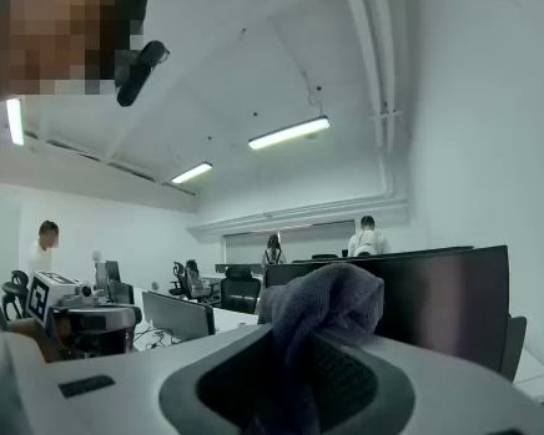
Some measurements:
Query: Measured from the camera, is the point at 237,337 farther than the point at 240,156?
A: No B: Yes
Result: A
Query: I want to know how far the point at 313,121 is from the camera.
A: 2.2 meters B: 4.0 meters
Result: A
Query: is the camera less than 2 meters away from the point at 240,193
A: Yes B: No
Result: B
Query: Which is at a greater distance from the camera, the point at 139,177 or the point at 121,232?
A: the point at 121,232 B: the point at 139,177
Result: B
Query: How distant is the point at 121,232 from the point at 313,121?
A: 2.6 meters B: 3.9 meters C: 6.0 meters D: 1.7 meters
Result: B
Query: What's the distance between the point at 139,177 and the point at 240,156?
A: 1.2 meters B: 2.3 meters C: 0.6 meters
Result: B
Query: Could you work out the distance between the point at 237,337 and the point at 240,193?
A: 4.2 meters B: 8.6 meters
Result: A
